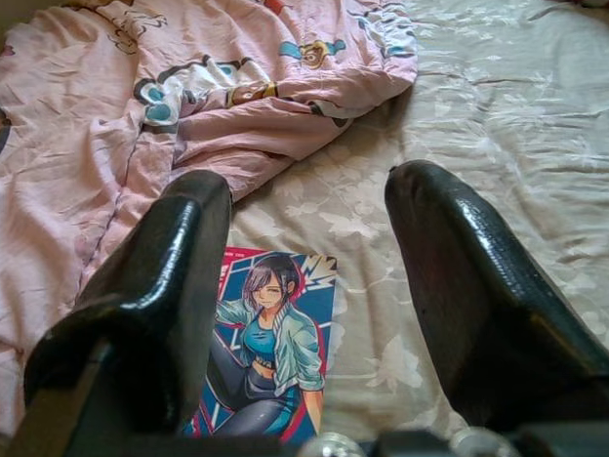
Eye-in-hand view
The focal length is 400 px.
Looking through the camera, the surface at (340, 74) is about 18.0 inches away.
The surface at (232, 359) lies at a distance from the surface at (554, 140) of about 19.1 inches.
The distance from the camera to the surface at (336, 215) is 16.3 inches.
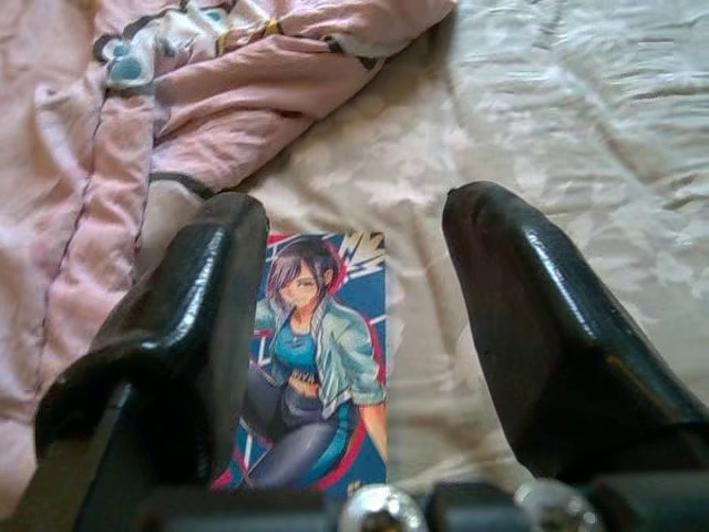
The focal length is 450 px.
Looking through the camera, the surface at (132, 98) is about 13.5 inches away.
The surface at (373, 432) lies at a distance from the surface at (240, 49) of about 13.0 inches.
The distance from the camera to the surface at (418, 431) is 9.6 inches.
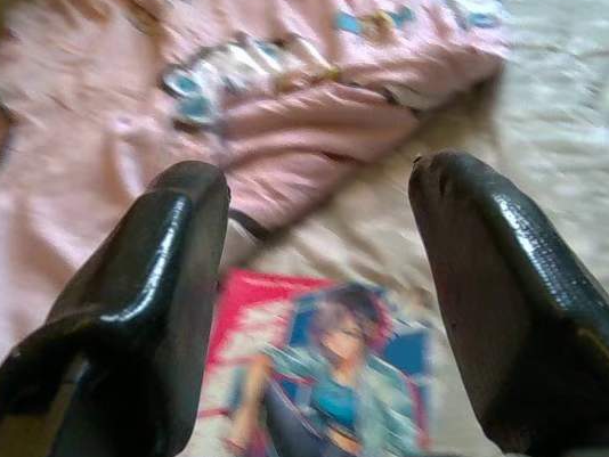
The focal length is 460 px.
Looking through the camera, the surface at (594, 243) is about 14.2 inches away.
The surface at (145, 48) lies at a distance from the surface at (404, 50) of about 12.4 inches.
The distance from the camera to the surface at (404, 50) is 17.0 inches.
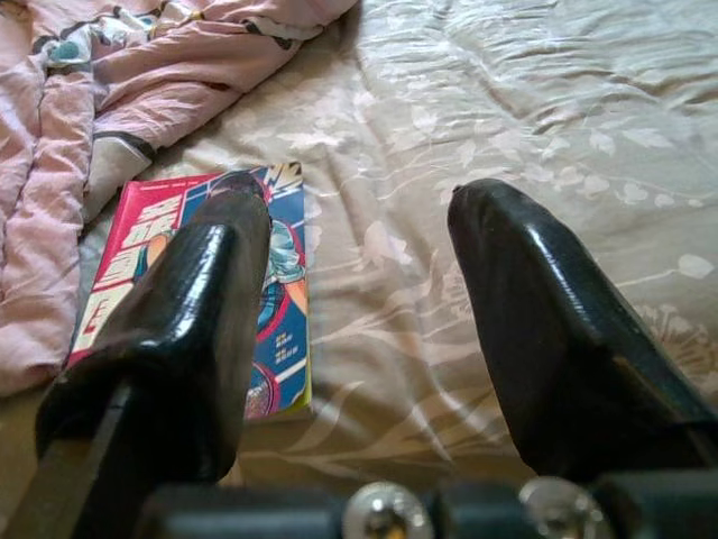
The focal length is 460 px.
Looking through the camera, the surface at (42, 92) is about 15.1 inches away.
The surface at (433, 155) lies at a distance from the surface at (360, 147) of about 2.6 inches.
The distance from the camera to the surface at (628, 243) is 12.8 inches.
